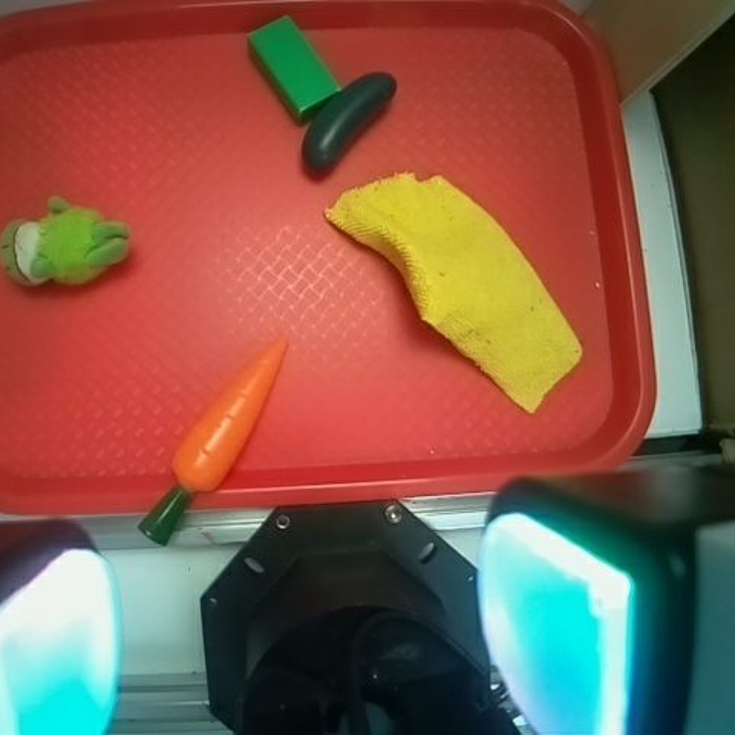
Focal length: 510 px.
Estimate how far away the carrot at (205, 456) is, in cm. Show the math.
Real span ≈ 11.9 cm
Edges: (149, 536), (285, 345)
Span in pixels = √((285 - 149)² + (536 - 345)²) = 234 px
Depth = focal length · real span / span in pixels = 510 · 11.9 / 234 = 25.9 cm
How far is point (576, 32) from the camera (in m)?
0.29
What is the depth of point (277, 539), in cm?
26.2
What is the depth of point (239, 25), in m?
0.29
